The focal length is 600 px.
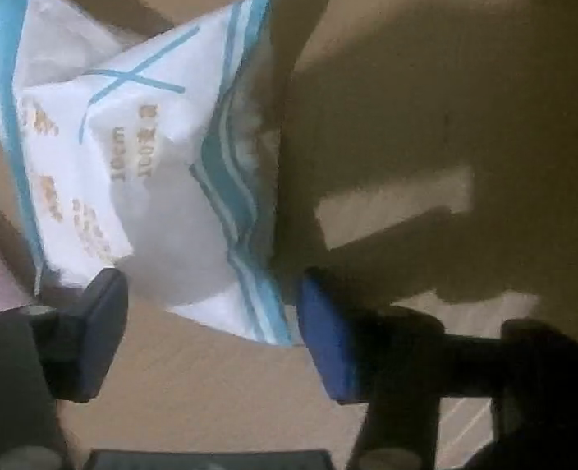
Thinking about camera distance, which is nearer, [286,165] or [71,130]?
[71,130]

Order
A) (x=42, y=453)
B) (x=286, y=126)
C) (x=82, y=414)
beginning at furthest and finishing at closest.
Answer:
1. (x=82, y=414)
2. (x=286, y=126)
3. (x=42, y=453)

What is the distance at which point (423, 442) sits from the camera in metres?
0.068

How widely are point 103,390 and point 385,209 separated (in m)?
0.131

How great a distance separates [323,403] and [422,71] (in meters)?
0.096

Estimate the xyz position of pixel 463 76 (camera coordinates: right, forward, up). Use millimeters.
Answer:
(44, 144, 38)

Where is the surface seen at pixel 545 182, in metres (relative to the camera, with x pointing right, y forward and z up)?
(0.061, 0.137, 0.011)

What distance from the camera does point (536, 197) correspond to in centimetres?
13.9

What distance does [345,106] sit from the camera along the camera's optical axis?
6.33 inches

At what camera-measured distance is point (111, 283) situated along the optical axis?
119mm

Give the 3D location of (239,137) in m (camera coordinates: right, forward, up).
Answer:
(-0.011, 0.137, 0.022)

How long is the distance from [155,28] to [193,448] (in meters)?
0.143

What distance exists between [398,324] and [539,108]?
7.0 centimetres

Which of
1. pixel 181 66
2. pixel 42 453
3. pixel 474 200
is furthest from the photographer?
pixel 474 200

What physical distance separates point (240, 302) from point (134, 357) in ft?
0.282

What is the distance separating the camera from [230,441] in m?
0.194

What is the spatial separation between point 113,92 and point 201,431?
4.75 inches

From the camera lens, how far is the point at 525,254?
14.1cm

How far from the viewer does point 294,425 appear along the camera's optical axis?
7.13 inches

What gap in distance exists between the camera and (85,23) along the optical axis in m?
0.167

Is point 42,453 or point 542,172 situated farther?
point 542,172

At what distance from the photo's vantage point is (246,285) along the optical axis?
0.463ft
